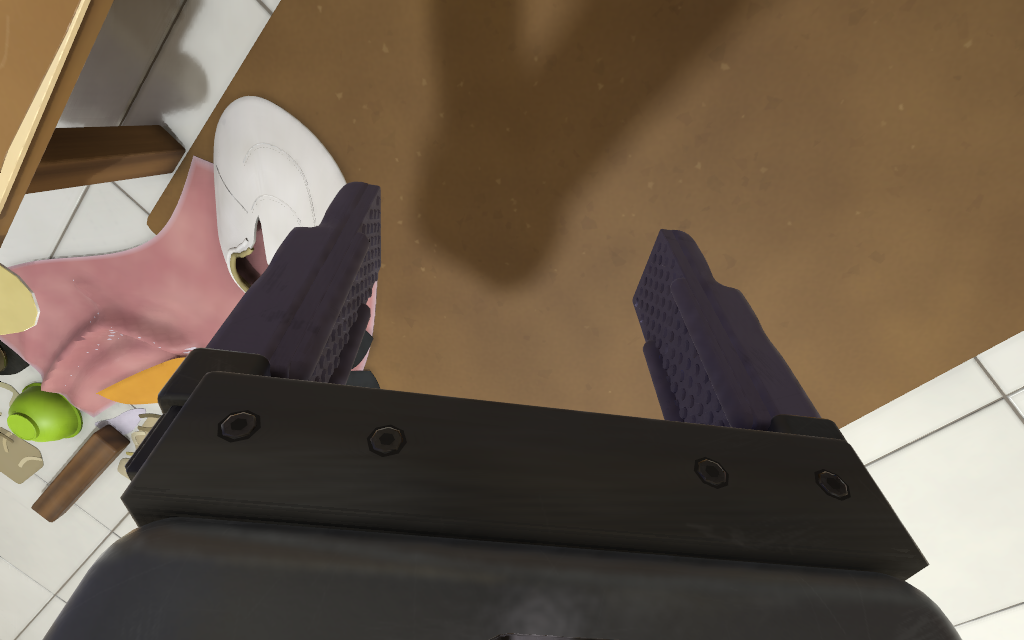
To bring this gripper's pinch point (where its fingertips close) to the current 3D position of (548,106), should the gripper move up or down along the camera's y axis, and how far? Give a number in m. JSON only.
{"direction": "up", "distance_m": 0.193}

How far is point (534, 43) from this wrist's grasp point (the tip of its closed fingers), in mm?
402

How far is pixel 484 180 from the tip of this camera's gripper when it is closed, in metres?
0.40

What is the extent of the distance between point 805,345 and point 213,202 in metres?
0.71

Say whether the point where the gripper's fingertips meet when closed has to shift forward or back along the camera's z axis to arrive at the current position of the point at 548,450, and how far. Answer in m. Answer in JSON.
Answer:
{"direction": "back", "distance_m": 0.088}

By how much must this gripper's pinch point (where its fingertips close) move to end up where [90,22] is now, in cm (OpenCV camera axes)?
(-21.6, -12.9, 9.5)

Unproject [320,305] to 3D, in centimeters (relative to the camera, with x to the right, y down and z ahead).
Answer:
(-3.7, -0.3, 9.5)

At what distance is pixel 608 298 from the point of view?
0.56 metres

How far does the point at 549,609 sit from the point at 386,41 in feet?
1.82

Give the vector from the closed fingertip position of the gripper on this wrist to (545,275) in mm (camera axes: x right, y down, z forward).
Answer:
(37, -29, 408)

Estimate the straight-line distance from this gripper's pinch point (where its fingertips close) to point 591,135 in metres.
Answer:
0.39

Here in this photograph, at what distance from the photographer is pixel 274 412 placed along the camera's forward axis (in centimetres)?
6.2

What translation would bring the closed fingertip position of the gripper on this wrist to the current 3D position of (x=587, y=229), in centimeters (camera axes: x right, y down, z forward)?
(8.1, -7.6, 37.9)

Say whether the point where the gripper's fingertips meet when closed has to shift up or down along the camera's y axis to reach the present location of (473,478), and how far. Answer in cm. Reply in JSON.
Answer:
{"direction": "down", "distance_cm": 4.2}

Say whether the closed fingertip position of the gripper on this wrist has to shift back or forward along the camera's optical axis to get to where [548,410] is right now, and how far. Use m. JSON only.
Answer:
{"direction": "back", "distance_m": 0.082}

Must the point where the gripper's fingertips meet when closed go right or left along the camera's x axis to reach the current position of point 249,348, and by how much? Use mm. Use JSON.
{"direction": "left", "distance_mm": 46}

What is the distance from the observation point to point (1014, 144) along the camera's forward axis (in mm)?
439

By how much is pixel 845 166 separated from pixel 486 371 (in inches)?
17.40

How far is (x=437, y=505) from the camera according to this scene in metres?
0.06

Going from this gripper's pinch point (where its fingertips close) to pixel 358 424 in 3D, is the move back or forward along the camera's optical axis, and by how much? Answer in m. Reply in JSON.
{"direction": "back", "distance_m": 0.090}
